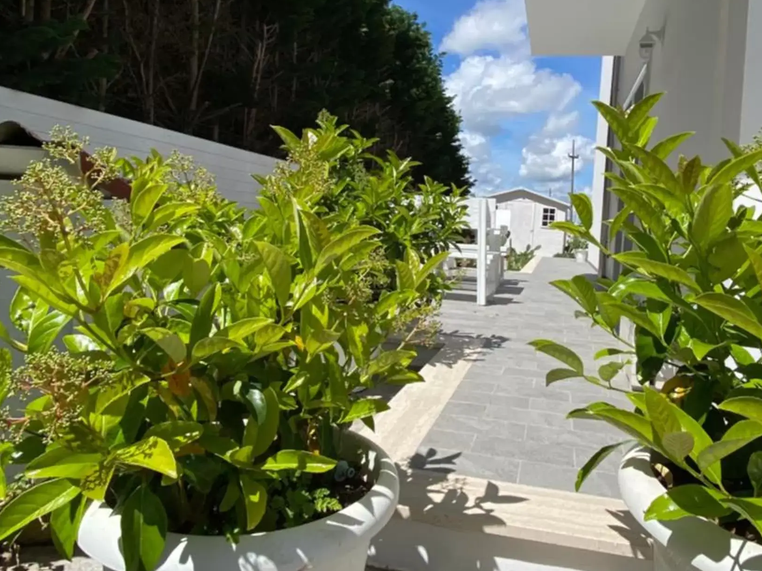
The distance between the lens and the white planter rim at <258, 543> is 0.91 m.
